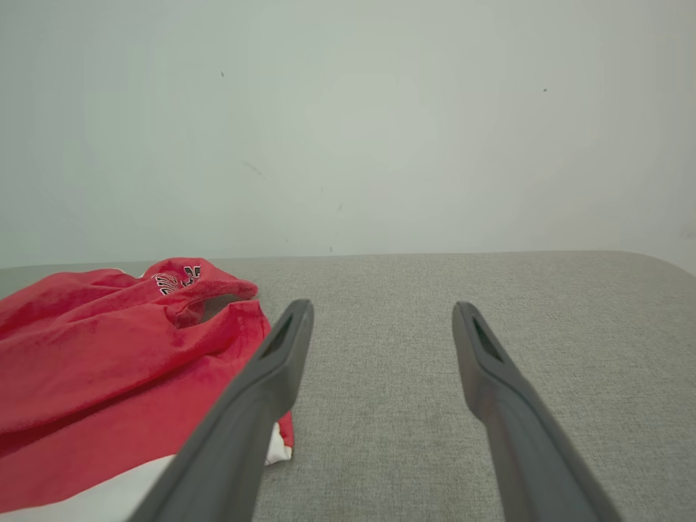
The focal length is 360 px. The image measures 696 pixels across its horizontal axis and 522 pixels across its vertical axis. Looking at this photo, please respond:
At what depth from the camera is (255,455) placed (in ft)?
0.230

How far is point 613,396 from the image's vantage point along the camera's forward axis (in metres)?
0.208

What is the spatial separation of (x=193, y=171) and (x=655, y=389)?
73.4 centimetres

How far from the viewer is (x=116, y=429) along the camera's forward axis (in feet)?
0.695

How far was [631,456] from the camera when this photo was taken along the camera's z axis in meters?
0.173

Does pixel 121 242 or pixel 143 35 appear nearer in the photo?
pixel 143 35

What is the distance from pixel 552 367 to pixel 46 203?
0.952 metres

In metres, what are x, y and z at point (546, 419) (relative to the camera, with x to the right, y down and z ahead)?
(0.037, 0.030, 0.064)

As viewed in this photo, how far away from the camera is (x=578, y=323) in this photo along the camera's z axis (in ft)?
0.911

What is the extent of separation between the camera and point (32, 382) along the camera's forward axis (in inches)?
8.69

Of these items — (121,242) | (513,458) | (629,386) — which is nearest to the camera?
(513,458)

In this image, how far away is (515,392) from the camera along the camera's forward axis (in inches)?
2.78

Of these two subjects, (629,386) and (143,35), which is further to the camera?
(143,35)

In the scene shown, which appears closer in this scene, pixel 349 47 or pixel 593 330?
pixel 593 330

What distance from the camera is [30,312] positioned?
0.902 feet

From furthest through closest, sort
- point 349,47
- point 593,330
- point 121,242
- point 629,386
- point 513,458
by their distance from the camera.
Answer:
1. point 121,242
2. point 349,47
3. point 593,330
4. point 629,386
5. point 513,458

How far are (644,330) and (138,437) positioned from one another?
1.194 feet

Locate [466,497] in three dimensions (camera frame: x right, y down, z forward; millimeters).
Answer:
(58, 116, 169)

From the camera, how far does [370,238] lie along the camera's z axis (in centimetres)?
71.1

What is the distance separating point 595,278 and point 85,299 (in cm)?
46.5

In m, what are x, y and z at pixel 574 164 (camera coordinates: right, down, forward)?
(0.397, -0.171, 0.589)

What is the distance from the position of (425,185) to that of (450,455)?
20.77 inches

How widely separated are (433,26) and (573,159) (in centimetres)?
32.5
